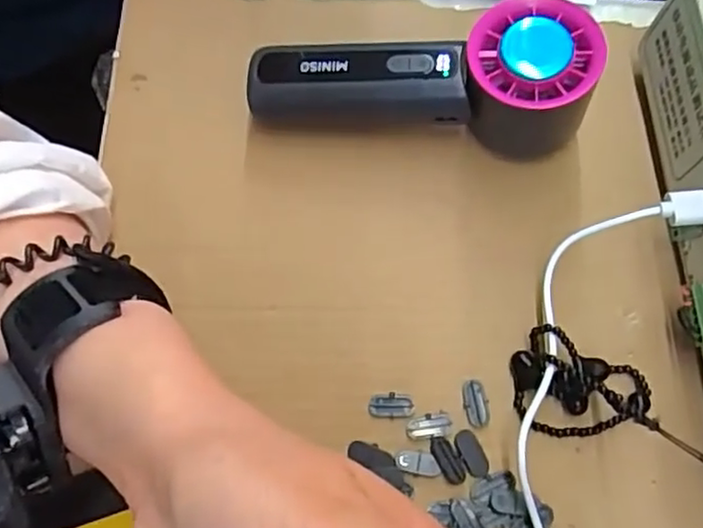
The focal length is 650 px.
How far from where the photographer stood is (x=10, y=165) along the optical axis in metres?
0.25

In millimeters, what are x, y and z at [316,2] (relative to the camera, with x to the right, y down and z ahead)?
(-19, -140, 349)

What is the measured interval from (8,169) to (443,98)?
17.9 centimetres

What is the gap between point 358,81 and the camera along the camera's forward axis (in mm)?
291

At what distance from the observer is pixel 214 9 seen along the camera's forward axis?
0.35 m

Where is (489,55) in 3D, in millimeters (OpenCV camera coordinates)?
(59, -90, 277)

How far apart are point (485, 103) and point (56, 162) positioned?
18.4 cm

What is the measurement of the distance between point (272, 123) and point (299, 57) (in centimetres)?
3.3

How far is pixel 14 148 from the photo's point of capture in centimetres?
26.1

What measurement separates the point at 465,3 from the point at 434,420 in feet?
0.70

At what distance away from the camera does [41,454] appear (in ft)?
0.72

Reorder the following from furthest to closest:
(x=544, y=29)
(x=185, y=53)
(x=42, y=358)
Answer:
1. (x=185, y=53)
2. (x=544, y=29)
3. (x=42, y=358)

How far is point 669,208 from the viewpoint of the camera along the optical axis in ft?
0.87

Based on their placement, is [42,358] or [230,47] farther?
[230,47]

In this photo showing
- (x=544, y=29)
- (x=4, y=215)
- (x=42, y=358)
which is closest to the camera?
(x=42, y=358)

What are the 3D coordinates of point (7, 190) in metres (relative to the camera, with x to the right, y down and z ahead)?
(-0.129, -0.028, 0.250)

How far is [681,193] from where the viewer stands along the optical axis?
26.2 cm

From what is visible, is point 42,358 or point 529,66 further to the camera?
point 529,66

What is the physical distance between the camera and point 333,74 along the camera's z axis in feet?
0.96

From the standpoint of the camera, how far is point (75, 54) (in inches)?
20.58

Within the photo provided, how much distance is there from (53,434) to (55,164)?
0.11 meters

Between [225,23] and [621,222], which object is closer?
[621,222]

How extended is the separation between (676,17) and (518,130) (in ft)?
0.28
